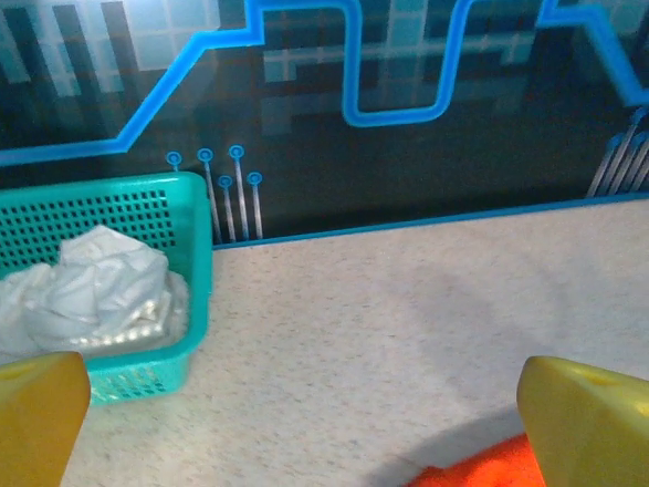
Is the orange cloth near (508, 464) inside 0.1 m of the manipulator's finger tips?
Answer:
No
